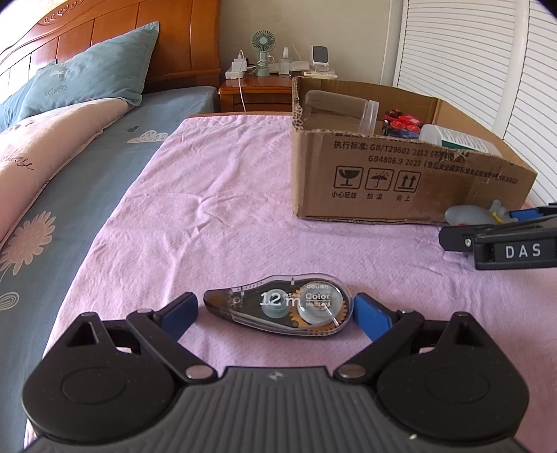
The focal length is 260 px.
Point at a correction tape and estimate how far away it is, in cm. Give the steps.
Location: (308, 304)
Edges: (277, 275), (279, 333)
Size in the image = √((279 - 277)² + (333 - 275)²) = 58 px
Real size ≈ 3.2 cm
Depth = focal length · real size / size in the image = 260 · 3.2 / 58 = 14.3 cm
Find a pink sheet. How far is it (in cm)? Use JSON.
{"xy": [205, 217], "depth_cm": 21.1}
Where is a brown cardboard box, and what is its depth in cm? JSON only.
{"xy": [403, 181], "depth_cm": 17.8}
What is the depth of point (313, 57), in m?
0.863
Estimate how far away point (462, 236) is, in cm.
13.9
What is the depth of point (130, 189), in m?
0.246
